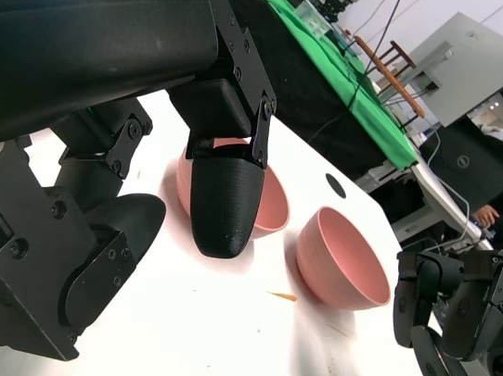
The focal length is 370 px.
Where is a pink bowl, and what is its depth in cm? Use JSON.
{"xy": [334, 272], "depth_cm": 35.0}
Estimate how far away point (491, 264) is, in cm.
22.4
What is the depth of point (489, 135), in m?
1.466
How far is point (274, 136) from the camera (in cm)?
63.4
